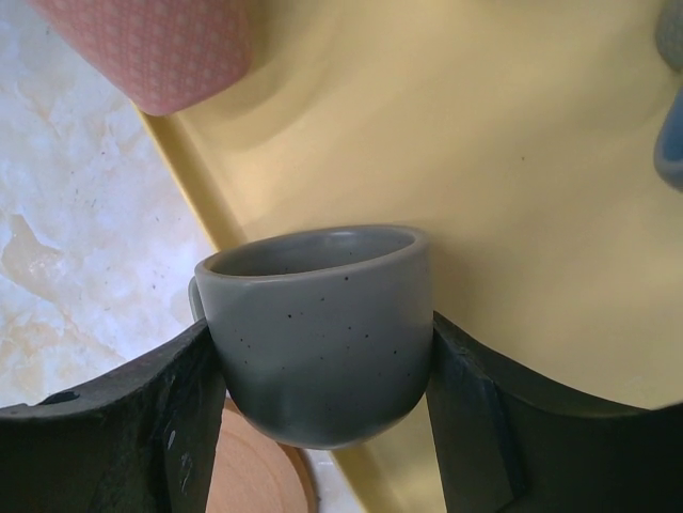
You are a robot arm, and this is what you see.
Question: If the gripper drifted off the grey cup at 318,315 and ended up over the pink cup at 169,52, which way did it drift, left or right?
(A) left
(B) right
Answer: A

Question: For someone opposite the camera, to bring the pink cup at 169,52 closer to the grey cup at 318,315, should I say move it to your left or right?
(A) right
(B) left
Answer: B

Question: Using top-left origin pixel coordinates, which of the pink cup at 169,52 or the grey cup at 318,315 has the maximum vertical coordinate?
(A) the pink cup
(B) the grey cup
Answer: B

